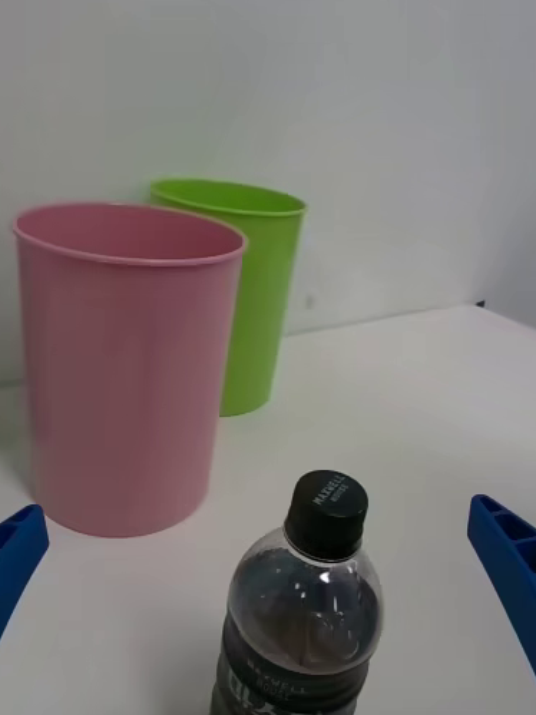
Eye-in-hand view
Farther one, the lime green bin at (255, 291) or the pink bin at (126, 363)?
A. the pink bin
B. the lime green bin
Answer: B
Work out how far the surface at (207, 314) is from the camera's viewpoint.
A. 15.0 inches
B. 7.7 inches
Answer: A
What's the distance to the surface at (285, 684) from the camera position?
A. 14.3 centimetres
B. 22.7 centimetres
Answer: B
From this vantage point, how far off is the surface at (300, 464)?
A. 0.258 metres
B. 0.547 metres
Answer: B
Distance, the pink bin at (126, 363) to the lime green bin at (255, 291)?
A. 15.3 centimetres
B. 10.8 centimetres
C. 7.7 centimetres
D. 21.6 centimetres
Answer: D
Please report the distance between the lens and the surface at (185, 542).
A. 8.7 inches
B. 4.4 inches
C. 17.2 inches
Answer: C
